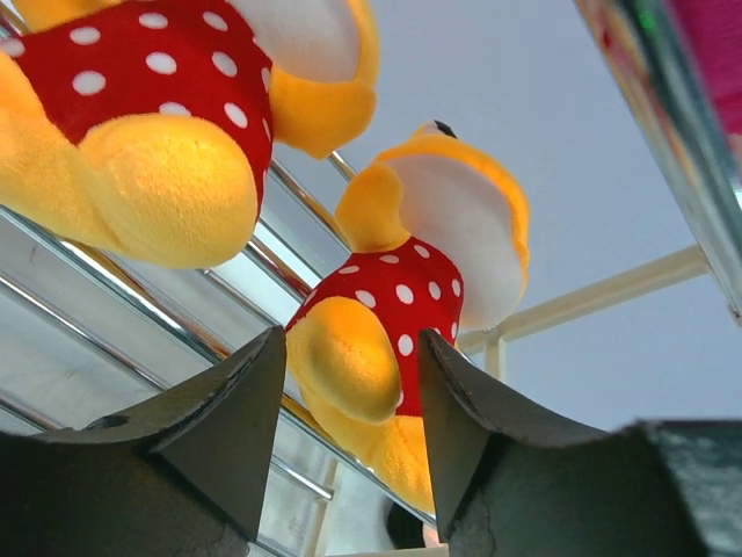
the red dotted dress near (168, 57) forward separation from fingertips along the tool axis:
54 mm
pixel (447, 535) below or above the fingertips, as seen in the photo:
Below
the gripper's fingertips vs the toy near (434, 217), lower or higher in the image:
Lower
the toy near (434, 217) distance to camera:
214 mm
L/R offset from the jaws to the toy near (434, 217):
Right 34 mm
